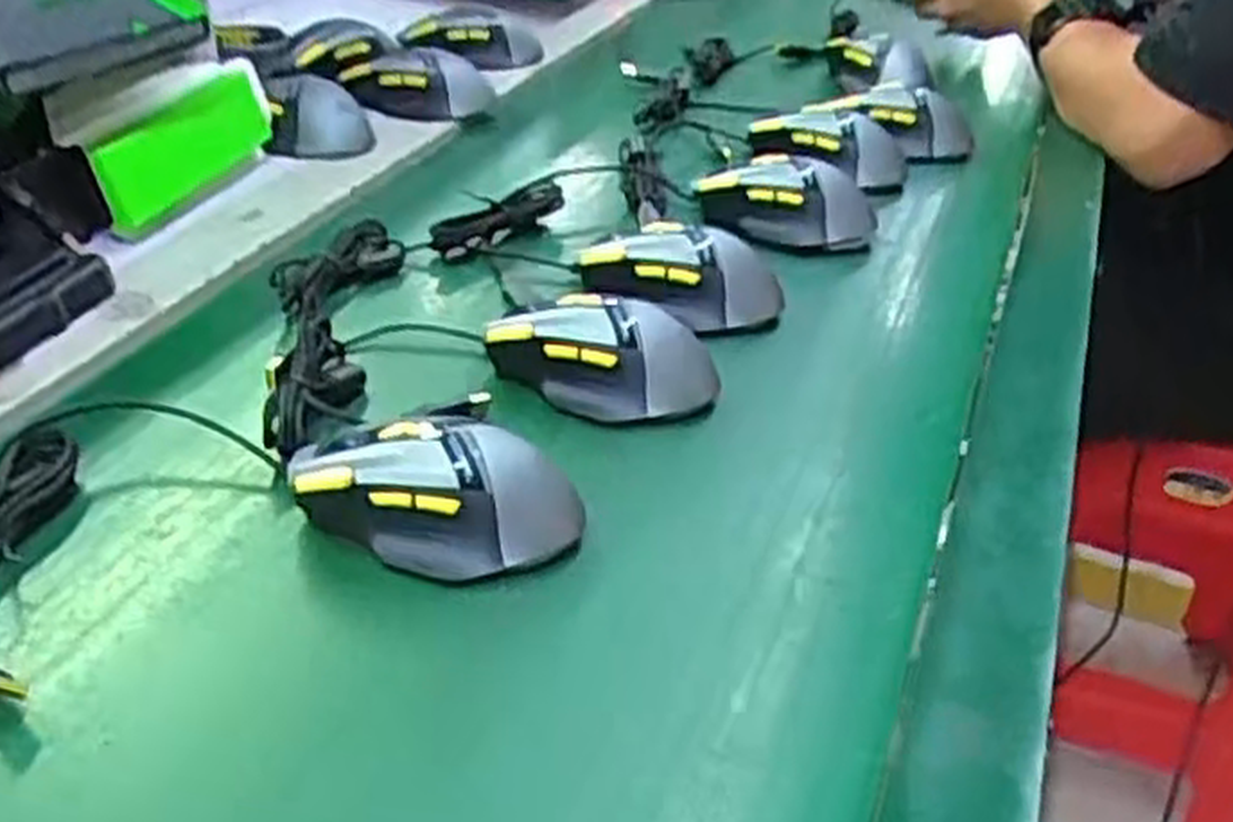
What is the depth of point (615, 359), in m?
0.562
